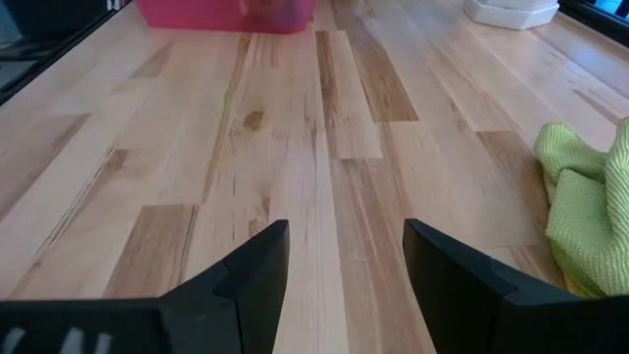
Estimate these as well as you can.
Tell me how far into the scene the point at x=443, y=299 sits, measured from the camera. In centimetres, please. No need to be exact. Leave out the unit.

8

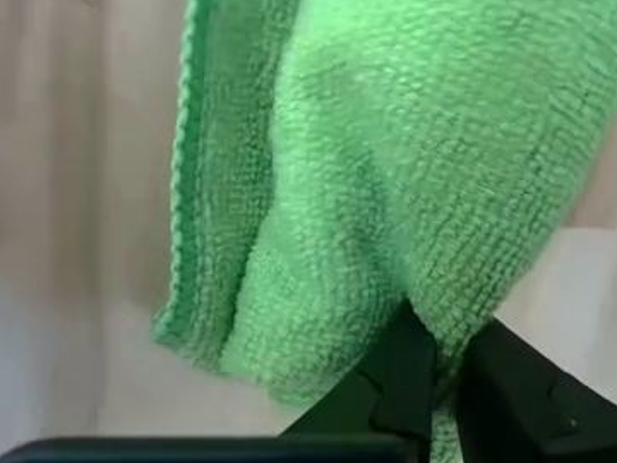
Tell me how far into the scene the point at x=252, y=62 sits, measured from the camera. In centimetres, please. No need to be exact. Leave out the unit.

10

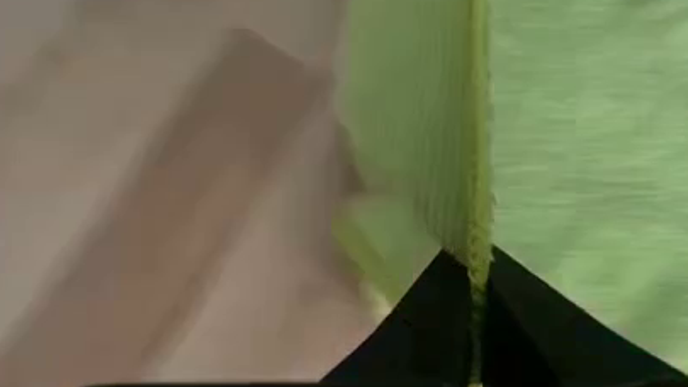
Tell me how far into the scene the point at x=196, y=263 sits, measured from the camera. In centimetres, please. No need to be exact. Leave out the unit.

19

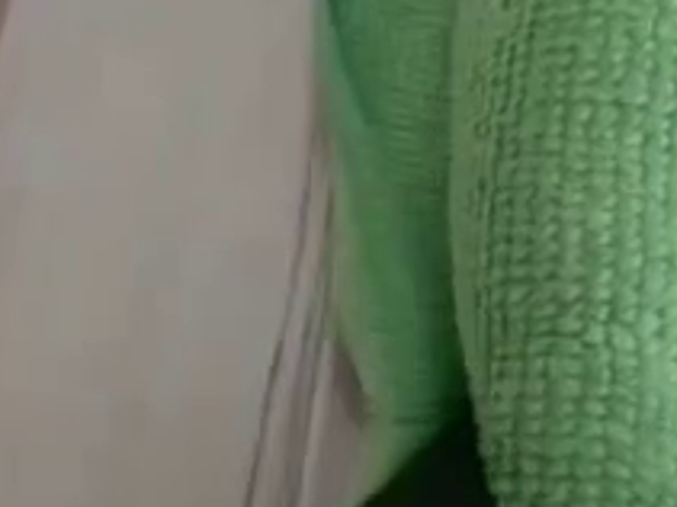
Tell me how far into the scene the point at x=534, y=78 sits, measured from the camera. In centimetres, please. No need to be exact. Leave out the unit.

8

